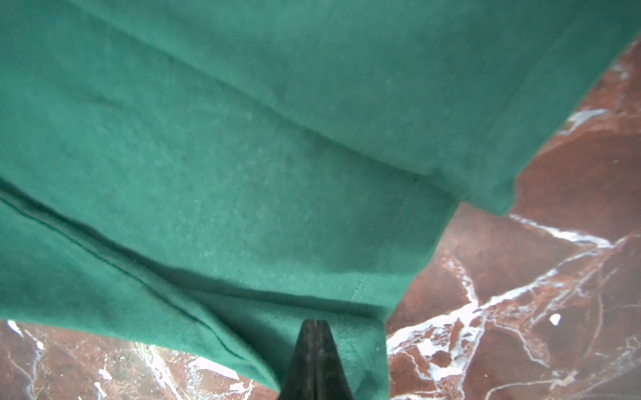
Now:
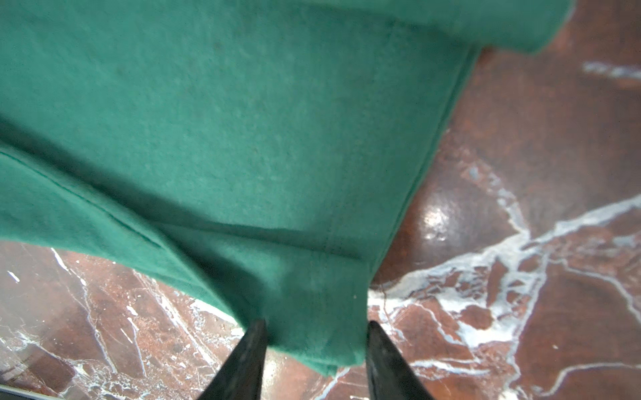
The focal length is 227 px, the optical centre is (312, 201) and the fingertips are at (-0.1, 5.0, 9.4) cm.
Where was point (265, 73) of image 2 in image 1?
[324, 184]
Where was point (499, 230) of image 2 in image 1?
[461, 301]
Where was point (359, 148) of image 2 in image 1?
[385, 244]
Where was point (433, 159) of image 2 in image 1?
[432, 257]
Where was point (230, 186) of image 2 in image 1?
[271, 260]
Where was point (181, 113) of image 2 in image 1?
[241, 200]
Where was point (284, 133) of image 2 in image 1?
[330, 226]
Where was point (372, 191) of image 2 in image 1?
[390, 273]
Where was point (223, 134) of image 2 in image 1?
[277, 221]
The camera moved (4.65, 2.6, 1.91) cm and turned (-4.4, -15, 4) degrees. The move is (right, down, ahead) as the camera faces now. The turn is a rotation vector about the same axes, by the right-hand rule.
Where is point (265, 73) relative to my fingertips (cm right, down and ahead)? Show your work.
In image 1: (324, 184)
Lens distortion: small
Corrected for the turn = (324, 184) rotated by (4.4, 15, -4) degrees = (384, 162)
Parallax in x = 384 − 265 = 119 px
Pixels from centre = 384 − 312 = 72 px
Depth = (focal length × move right − pixels from centre × move ahead) ÷ parallax = (227 × 4.65 − 72 × 1.91) ÷ 119 = (1055.55 − 137.52) ÷ 119 = 918.03 ÷ 119 = 7.7 cm
Right of the camera ≈ -1.6 cm
Down from the camera ≈ -4.1 cm
From the fingertips = (right, down, depth) − fingertips = (-1.6, -4.1, 7.7) − (-0.1, 5.0, 9.4) = (-1.5, -9.1, -1.7) cm
Between the fingers? no
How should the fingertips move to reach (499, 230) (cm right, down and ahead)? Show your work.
In image 1: (461, 301)
Lens distortion: small
Corrected for the turn = (461, 301) rotated by (4.4, 15, -4) degrees = (567, 288)
Parallax in x = 567 − 499 = 68 px
Pixels from centre = 567 − 312 = 255 px
Depth = (focal length × move right − pixels from centre × move ahead) ÷ parallax = (227 × 4.65 − 255 × 1.91) ÷ 68 = (1055.55 − 487.05) ÷ 68 = 568.5 ÷ 68 = 8.4 cm
Right of the camera = (x − centre x) × depth ÷ focal length = (499 − 312) × 8.4 ÷ 227 = 6.9 cm
Down from the camera = (y − centre y) × depth ÷ focal length = (230 − 201) × 8.4 ÷ 227 = 1.1 cm
From the fingertips = (right, down, depth) − fingertips = (6.9, 1.1, 8.4) − (-0.1, 5.0, 9.4) = (7.0, -3.9, -1.0) cm
Between the fingers? no
